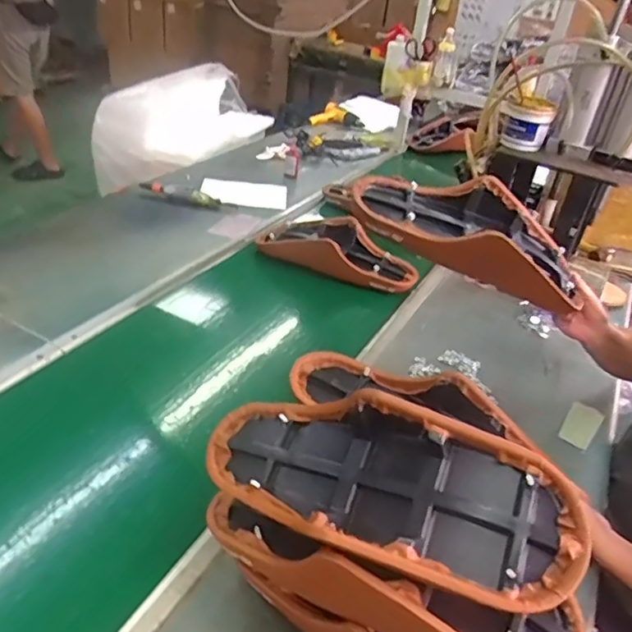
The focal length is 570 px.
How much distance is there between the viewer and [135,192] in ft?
6.305

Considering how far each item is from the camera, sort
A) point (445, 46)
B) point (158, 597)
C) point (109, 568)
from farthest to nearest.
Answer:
point (445, 46) > point (109, 568) > point (158, 597)

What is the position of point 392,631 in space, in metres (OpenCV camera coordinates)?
(0.084, 0.343, 0.620)

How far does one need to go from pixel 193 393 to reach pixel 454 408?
0.529 meters

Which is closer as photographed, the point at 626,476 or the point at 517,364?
the point at 626,476

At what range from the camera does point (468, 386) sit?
88.0 centimetres

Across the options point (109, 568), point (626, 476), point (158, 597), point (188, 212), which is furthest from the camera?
point (188, 212)

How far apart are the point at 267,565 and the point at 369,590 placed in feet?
0.533

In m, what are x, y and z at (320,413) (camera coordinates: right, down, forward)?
(0.006, 0.130, 0.760)

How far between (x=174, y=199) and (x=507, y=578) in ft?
5.385

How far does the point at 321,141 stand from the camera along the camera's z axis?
2.577 m

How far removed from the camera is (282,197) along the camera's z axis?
2107mm

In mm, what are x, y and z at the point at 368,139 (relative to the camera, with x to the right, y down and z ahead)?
(253, -847, 2725)

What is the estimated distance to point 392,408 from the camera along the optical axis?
67.3 cm

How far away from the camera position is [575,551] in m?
0.604

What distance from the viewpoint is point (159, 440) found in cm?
102.4

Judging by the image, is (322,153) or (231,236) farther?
(322,153)

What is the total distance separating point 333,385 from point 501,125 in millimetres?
1007

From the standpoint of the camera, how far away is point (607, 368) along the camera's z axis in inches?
48.72

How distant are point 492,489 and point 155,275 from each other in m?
1.260

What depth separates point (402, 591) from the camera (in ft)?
1.957

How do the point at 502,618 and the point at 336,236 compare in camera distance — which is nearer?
the point at 502,618

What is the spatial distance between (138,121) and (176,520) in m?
2.074
